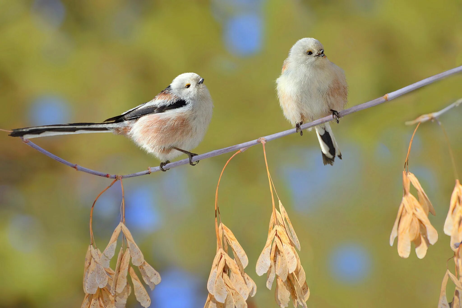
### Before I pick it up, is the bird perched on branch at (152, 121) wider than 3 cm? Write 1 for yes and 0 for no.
1

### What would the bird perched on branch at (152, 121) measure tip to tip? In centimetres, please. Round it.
16 cm

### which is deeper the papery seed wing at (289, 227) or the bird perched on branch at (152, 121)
the bird perched on branch

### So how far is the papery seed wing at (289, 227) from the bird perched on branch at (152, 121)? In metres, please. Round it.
0.15 m

